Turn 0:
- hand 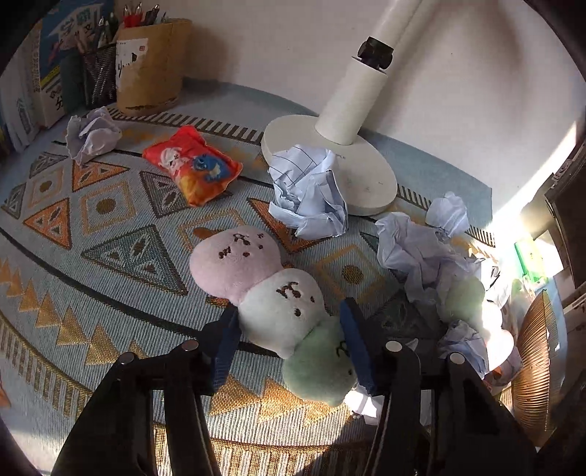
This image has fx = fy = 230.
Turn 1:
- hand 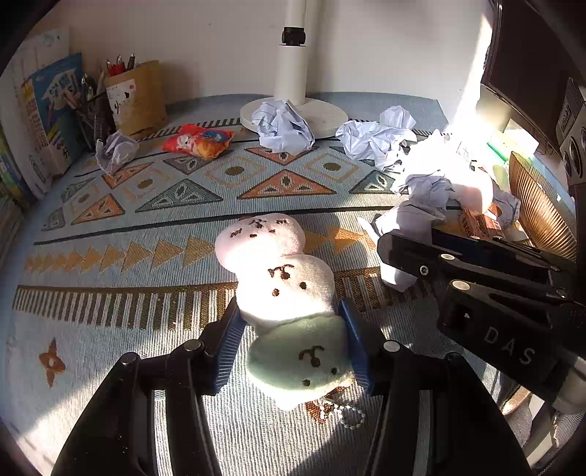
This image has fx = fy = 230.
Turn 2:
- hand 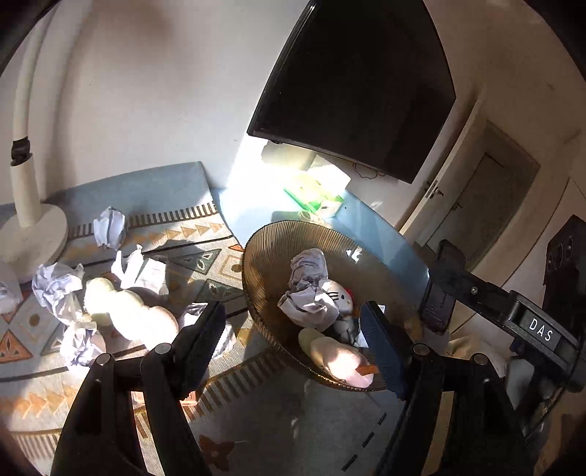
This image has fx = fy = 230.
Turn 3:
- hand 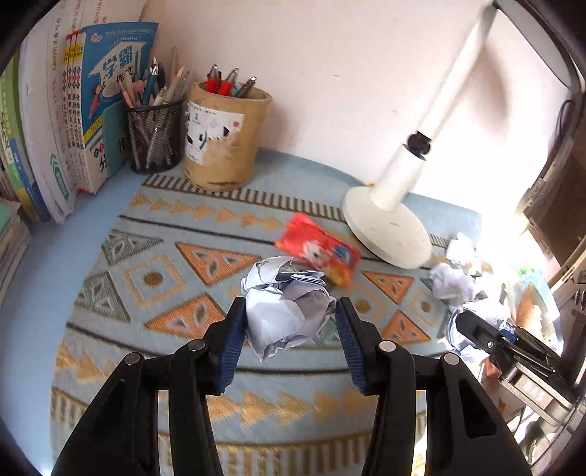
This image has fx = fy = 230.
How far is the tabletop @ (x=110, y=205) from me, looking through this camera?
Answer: ~0.195 m
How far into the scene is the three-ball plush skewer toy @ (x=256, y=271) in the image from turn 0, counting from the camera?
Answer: ~0.113 m
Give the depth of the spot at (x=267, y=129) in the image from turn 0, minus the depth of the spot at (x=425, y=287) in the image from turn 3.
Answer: -0.051 m
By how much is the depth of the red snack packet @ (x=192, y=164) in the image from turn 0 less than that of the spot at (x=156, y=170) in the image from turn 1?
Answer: 0.067 m
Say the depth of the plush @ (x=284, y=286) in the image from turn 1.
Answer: ~0.103 m
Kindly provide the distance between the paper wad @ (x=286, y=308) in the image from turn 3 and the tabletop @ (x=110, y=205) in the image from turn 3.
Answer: ~0.240 m
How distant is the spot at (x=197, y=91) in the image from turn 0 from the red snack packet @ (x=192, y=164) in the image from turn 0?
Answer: ~0.193 m
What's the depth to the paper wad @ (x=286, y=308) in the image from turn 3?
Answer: ~0.094 m
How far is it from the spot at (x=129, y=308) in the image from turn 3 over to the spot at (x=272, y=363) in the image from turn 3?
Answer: ~0.122 m
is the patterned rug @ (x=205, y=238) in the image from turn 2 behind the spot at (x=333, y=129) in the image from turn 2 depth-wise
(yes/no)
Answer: No
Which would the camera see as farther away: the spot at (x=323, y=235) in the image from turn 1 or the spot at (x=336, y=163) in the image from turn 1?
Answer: The spot at (x=336, y=163) in the image from turn 1
